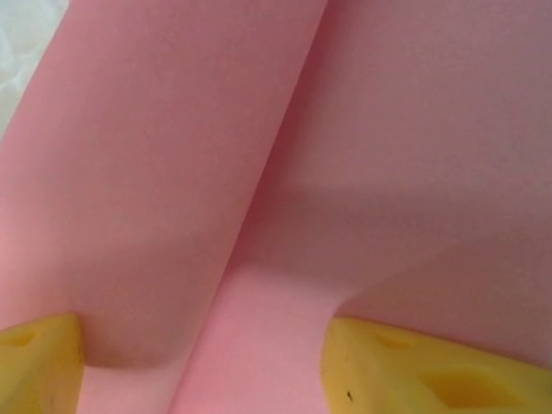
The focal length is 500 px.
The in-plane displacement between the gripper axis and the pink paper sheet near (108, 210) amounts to 0.018 m to the left and 0.024 m up.
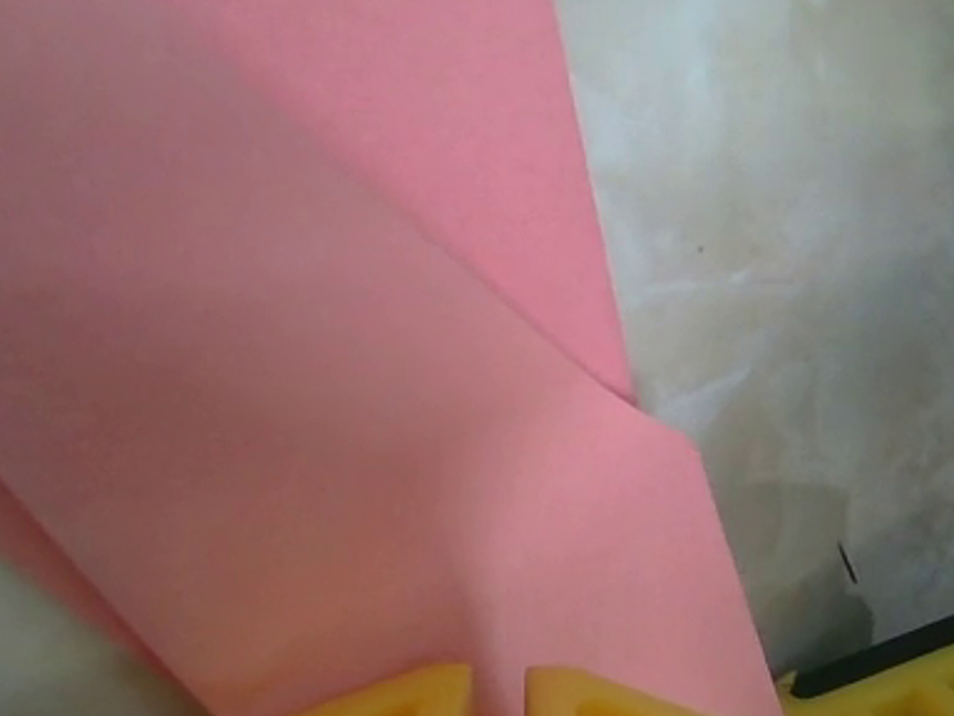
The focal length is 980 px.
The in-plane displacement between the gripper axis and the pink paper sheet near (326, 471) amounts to 0.015 m to the left and 0.027 m up.
